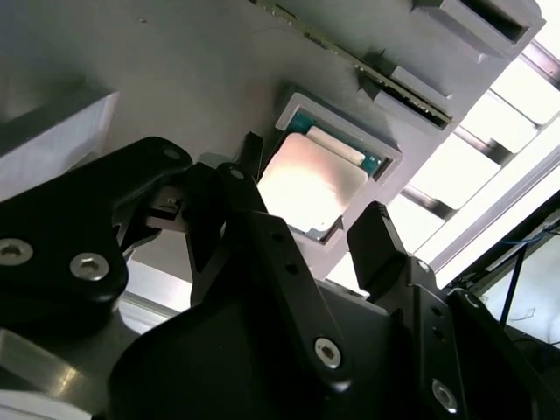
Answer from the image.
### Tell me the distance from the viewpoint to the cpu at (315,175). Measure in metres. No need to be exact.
Estimated at 0.16 m.

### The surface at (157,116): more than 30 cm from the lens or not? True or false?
False.

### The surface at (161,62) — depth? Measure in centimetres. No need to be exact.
I'd estimate 15 cm.

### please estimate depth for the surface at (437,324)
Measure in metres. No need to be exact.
I'd estimate 0.09 m.

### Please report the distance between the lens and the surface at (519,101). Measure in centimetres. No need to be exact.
Estimated at 16 cm.

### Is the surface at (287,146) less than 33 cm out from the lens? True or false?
True.

